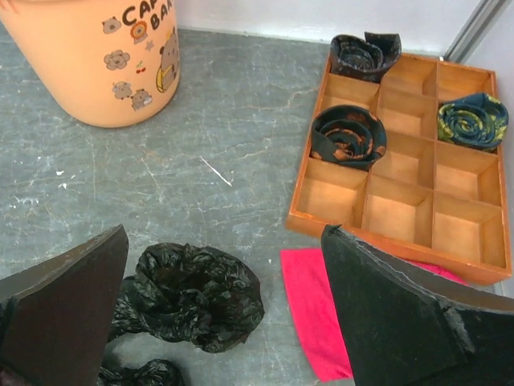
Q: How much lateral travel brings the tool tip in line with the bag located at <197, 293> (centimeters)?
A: left by 2.9 cm
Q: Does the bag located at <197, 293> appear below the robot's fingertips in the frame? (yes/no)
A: yes
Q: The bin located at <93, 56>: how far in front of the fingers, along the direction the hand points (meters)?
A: 0.304 m
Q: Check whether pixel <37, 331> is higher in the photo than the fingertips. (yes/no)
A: no
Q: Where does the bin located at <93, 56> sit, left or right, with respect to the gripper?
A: left
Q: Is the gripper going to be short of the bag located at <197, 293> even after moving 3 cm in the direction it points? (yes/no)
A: yes
